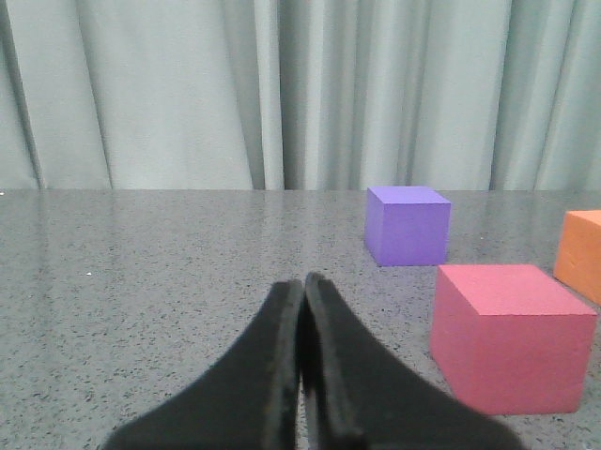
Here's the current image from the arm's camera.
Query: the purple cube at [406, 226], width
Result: 3.2 inches.
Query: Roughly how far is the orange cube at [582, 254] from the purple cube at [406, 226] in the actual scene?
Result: 5.4 inches.
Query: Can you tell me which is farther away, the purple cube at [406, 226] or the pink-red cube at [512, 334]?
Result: The purple cube.
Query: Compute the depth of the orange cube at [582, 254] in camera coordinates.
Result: 14.6 inches.
